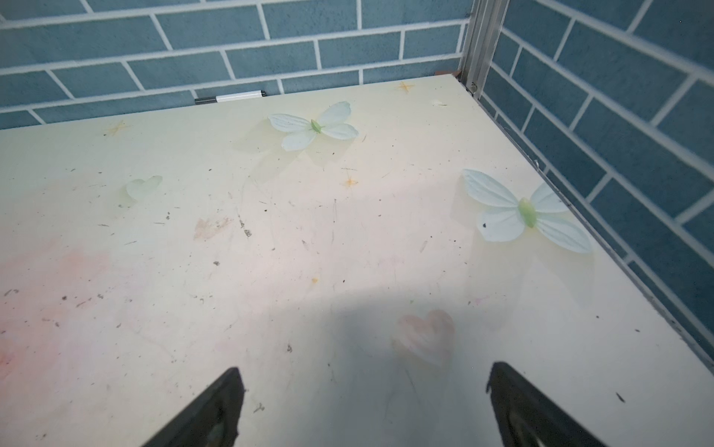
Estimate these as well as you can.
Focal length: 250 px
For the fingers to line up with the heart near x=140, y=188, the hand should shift 22.4 cm left.
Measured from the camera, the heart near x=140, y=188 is 25.4 cm away.
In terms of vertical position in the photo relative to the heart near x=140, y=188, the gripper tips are further down.
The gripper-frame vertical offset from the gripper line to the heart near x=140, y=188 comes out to 0.8 cm up.
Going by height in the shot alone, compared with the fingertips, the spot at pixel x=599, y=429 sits lower.
